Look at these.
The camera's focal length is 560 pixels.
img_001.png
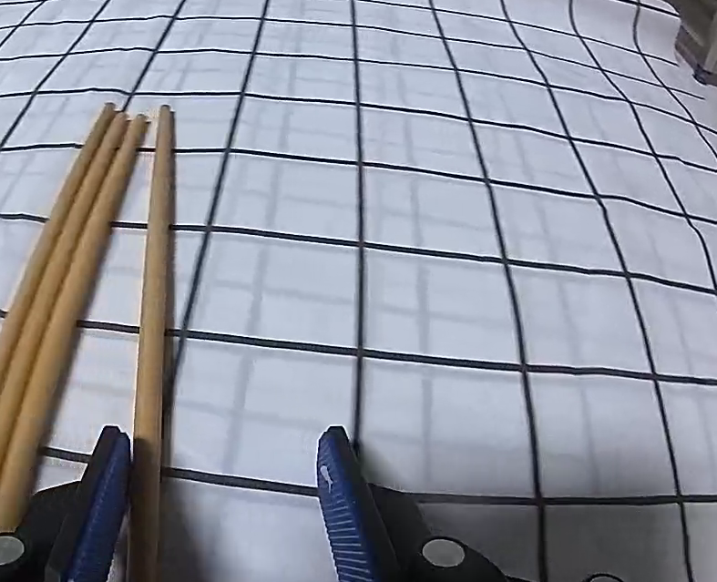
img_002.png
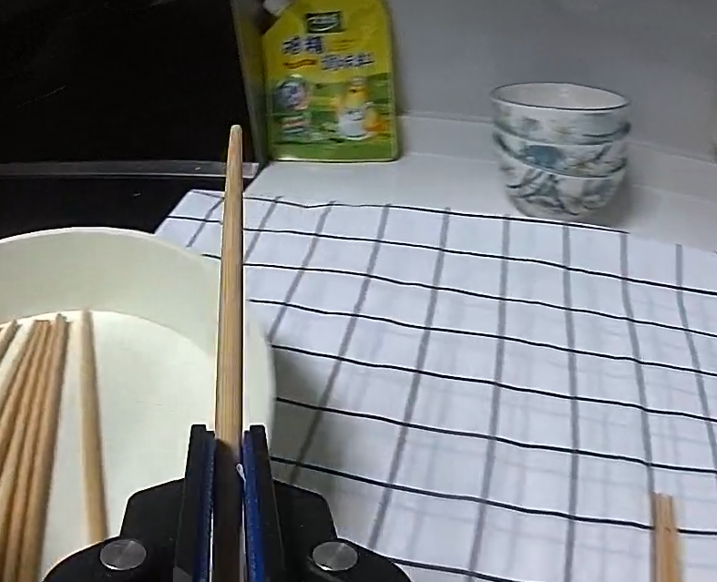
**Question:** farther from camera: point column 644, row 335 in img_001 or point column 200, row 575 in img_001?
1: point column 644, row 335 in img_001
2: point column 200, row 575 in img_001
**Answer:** 1

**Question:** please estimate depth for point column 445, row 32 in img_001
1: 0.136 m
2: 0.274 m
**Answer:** 2

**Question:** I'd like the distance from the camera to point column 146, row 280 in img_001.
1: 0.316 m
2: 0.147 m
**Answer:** 2

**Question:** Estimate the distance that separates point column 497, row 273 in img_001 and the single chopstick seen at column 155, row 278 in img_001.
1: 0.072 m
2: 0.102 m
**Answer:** 2

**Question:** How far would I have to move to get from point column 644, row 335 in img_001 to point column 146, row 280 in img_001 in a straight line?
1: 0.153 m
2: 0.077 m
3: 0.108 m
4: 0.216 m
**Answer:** 1

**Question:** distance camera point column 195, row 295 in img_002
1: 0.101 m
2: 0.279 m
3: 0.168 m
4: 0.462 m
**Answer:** 2

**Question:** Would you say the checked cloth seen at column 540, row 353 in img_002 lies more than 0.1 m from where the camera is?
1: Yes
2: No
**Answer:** 1

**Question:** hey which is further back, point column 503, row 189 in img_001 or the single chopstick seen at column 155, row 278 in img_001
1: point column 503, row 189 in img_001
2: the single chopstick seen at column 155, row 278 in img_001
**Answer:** 1

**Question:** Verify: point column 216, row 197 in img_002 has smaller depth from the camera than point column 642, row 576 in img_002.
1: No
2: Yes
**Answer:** 1

